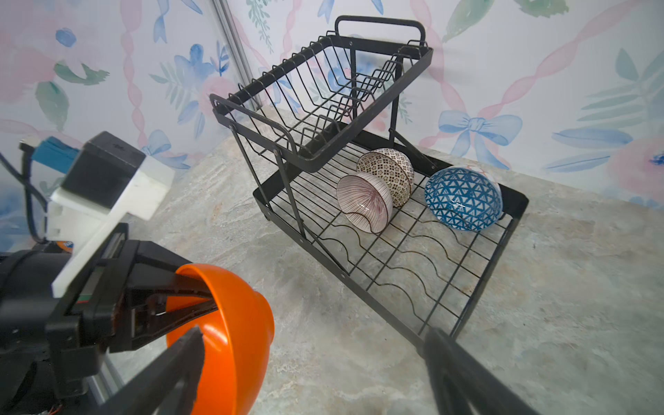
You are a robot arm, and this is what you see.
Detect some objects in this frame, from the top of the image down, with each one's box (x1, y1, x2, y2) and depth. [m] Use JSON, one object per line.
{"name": "brown patterned bowl", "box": [357, 150, 413, 207], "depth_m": 0.423}
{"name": "blue patterned bowl", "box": [425, 166, 503, 231], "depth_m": 0.428}
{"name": "brown patterned bowl", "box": [336, 172, 393, 233], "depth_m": 0.463}

